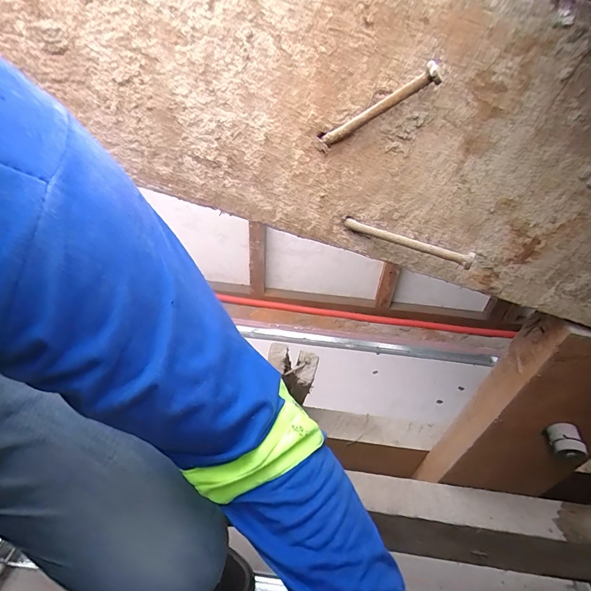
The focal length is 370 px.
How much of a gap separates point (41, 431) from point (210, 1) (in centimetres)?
34.1

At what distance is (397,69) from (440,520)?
0.43m

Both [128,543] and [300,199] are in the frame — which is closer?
[300,199]

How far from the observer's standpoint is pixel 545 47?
0.529 feet

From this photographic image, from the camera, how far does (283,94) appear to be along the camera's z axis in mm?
183

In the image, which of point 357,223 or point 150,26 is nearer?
point 150,26

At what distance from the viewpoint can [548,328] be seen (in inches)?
11.20

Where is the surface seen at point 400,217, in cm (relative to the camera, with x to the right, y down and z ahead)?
(6.2, -4.6, 21.8)

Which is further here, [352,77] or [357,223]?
[357,223]

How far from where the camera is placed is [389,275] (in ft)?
3.78

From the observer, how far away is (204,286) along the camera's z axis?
0.23 meters

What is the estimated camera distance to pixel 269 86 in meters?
0.18

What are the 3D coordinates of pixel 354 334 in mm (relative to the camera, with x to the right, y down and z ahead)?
(199, 132, 1243)

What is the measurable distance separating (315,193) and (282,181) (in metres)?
0.02

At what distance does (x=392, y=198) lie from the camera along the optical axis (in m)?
0.21

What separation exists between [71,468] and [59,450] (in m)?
0.02

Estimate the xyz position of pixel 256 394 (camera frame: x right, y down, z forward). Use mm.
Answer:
(-26, 65, 242)

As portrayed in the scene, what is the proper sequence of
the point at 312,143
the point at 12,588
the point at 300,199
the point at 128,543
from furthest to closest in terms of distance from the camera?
the point at 12,588
the point at 128,543
the point at 300,199
the point at 312,143

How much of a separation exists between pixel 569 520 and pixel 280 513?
369 millimetres

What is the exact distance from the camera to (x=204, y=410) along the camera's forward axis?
20.8cm

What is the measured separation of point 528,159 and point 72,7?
0.766ft

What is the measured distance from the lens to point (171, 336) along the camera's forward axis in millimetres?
191

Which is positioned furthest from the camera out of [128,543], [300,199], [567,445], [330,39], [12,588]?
[12,588]
